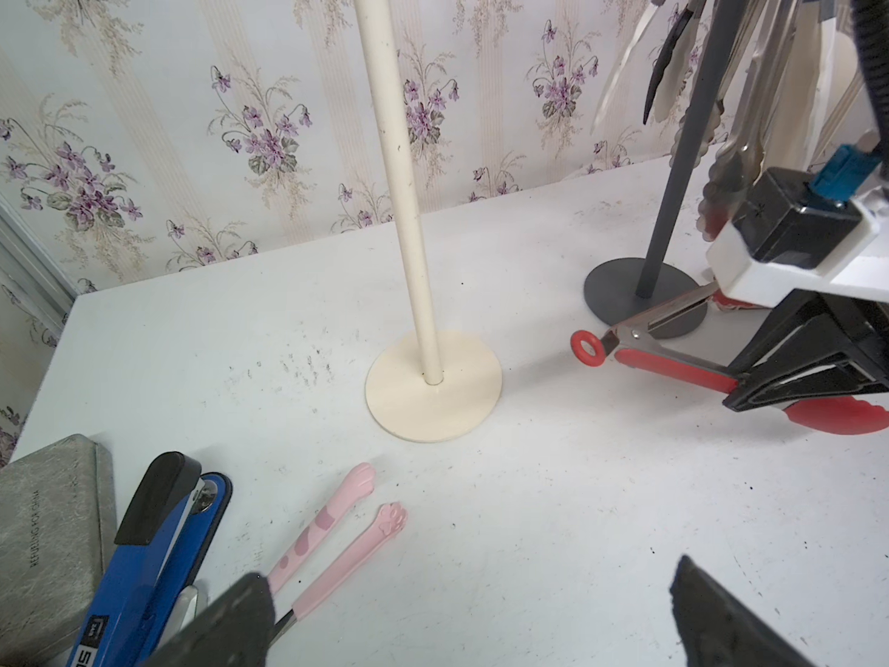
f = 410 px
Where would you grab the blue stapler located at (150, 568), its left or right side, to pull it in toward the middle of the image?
right

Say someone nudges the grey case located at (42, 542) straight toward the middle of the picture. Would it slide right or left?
right

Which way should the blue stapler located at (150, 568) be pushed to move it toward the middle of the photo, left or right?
right

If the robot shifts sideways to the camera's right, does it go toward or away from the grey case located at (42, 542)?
away from

